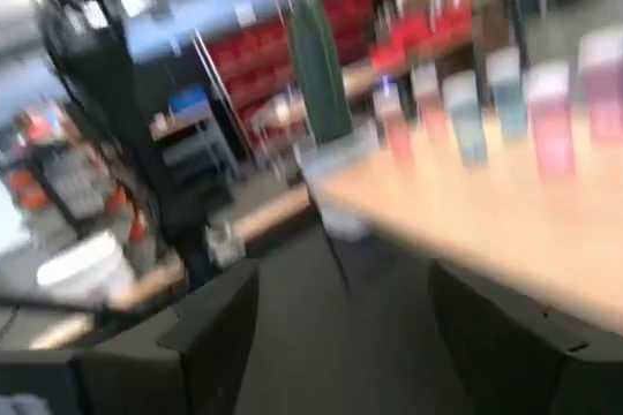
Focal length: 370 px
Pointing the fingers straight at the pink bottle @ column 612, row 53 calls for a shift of 20 centimetres right and 7 centimetres up.
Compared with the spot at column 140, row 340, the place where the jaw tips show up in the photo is higher.
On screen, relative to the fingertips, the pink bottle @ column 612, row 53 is higher.
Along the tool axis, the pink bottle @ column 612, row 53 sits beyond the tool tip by 18 centimetres.
